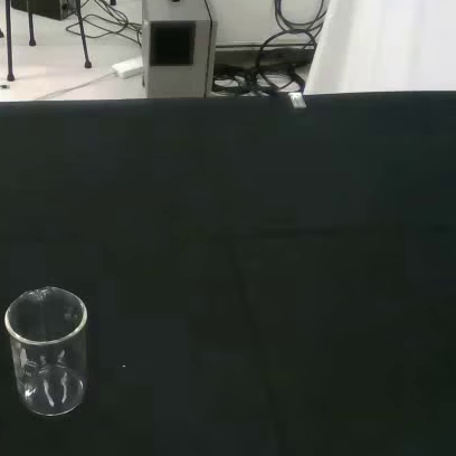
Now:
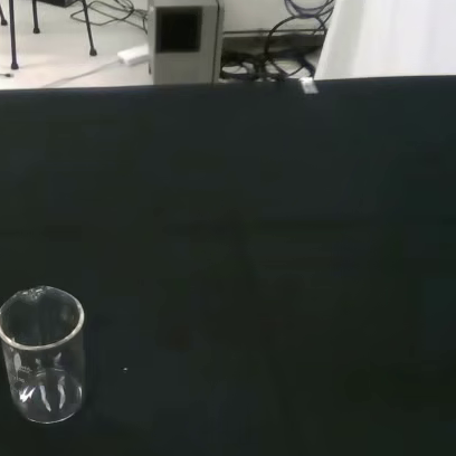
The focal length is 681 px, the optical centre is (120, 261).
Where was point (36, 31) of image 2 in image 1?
[32, 44]
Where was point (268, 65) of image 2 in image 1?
[260, 79]
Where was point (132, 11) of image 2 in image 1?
[126, 25]
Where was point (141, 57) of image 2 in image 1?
[135, 70]
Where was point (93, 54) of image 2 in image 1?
[88, 66]
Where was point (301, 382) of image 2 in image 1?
[289, 378]
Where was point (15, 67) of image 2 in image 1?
[11, 79]
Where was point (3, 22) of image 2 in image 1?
[0, 35]
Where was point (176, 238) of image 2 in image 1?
[171, 244]
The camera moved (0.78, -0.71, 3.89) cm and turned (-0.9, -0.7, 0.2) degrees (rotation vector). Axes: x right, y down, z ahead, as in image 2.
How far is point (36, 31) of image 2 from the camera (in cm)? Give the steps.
In image 1: (32, 44)
Lens distortion: small
Without the rotation = (32, 44) rotated by (0.9, 0.7, -0.2) degrees = (39, 33)
Disparity in x = 39 - 36 = 3 px, too small to triangulate
Depth by eye ~ 274.0 cm
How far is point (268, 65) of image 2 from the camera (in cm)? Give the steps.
In image 1: (260, 79)
Lens distortion: small
Without the rotation = (260, 79) rotated by (0.9, 0.7, -0.2) degrees = (269, 66)
Disparity in x = 269 - 268 = 1 px, too small to triangulate
Depth by eye ~ 242.8 cm
